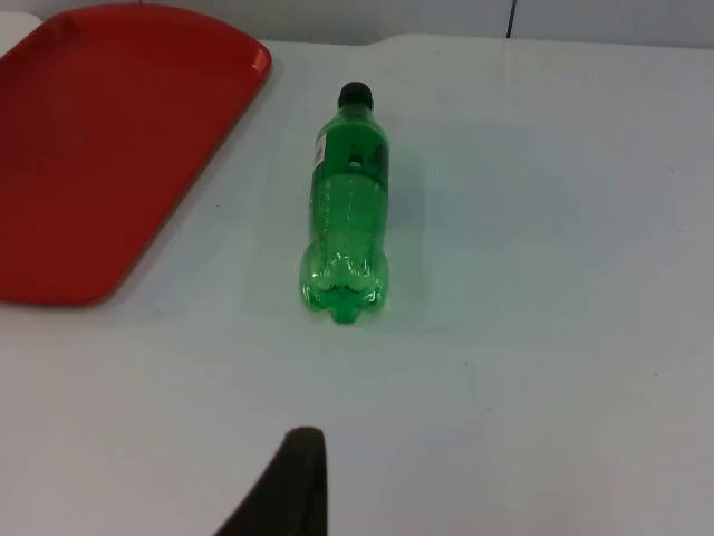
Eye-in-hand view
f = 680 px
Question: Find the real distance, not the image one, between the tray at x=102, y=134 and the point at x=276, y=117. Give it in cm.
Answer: I'd say 15.7 cm.

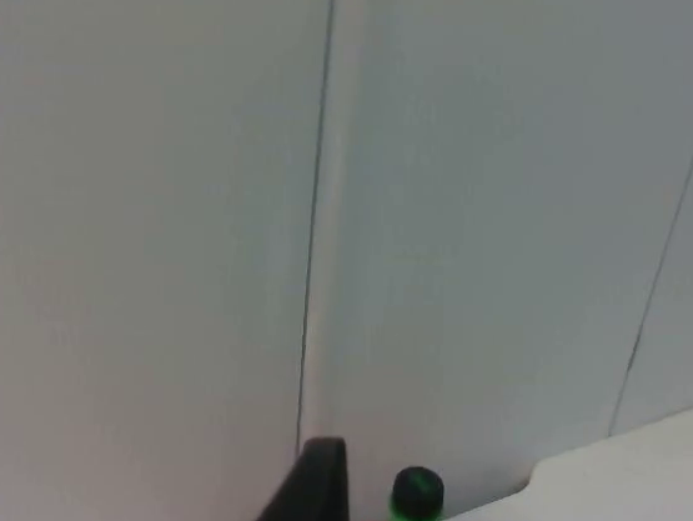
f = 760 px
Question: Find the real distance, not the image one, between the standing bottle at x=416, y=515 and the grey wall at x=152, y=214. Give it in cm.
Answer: I'd say 24.1 cm.

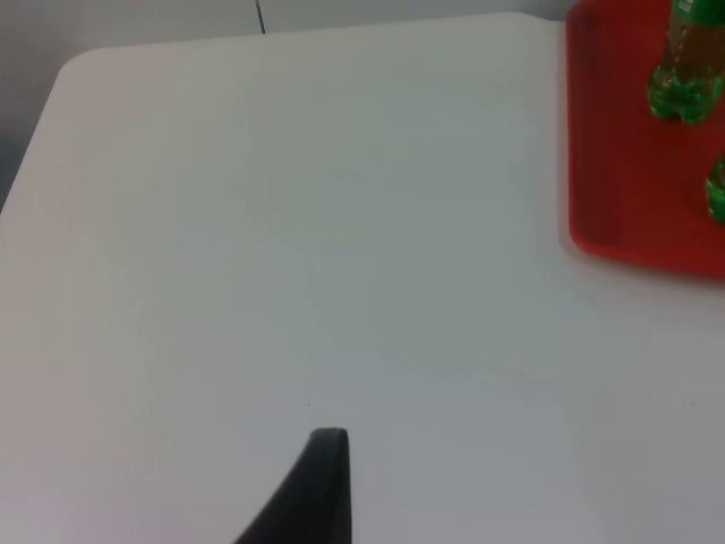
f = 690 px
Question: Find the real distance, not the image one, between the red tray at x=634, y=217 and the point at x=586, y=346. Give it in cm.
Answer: I'd say 12.9 cm.

